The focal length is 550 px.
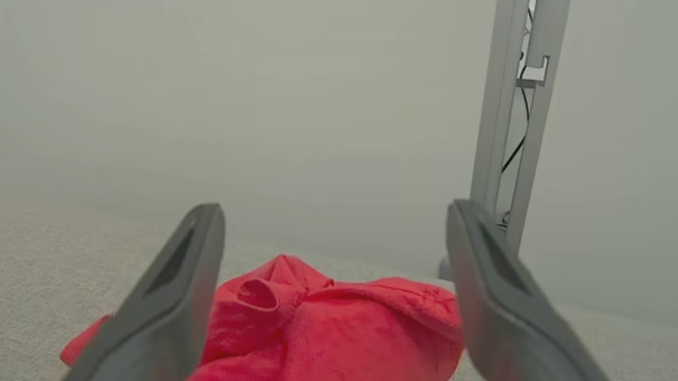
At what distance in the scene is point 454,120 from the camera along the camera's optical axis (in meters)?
0.652

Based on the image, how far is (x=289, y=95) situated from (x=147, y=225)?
0.265m

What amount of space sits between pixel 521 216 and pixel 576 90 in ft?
0.542

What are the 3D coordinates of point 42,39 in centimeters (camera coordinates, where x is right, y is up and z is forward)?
(-41.1, 20.8, 74.7)

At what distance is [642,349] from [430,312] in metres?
0.203

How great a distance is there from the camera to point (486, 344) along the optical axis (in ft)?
0.273

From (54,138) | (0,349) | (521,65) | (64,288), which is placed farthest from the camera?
(54,138)

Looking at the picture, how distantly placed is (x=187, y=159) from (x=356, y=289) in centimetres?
55.9

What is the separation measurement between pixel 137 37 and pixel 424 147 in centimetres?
39.6

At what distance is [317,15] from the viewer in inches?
25.34

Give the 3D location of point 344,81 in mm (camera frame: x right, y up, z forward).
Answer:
(6, 132, 665)

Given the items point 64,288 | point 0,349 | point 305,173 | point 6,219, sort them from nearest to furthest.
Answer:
point 0,349 < point 64,288 < point 6,219 < point 305,173

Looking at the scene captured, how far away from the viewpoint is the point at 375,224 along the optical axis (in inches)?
28.62

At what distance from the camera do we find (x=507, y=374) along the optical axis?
7.7 cm

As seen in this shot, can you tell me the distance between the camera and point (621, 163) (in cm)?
62.5

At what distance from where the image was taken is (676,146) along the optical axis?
1.970 ft

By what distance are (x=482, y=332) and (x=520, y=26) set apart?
1.903 feet

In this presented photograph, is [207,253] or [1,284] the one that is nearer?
[207,253]

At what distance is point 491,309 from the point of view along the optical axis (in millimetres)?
80

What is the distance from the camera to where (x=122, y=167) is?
2.602 ft

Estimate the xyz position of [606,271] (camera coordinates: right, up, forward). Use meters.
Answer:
(0.323, -0.098, 0.679)

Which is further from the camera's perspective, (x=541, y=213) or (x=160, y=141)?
(x=160, y=141)

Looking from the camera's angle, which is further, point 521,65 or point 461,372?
point 521,65
